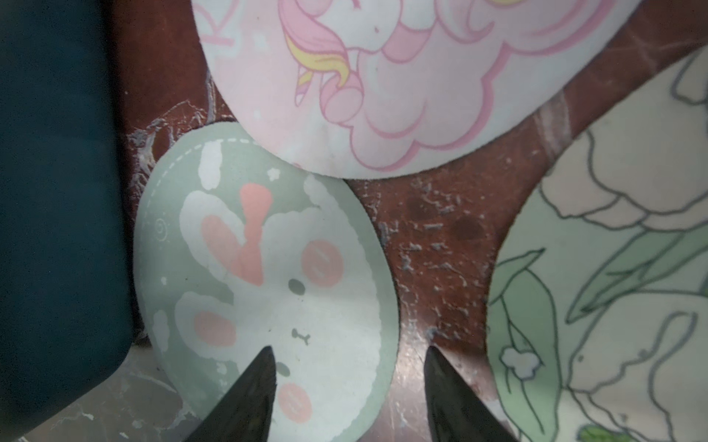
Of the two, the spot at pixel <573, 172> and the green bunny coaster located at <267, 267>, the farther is the green bunny coaster located at <267, 267>.
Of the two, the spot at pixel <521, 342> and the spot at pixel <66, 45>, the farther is the spot at pixel <66, 45>.
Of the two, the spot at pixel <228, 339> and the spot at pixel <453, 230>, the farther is the spot at pixel <228, 339>.
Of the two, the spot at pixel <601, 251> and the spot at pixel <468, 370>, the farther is the spot at pixel <468, 370>.
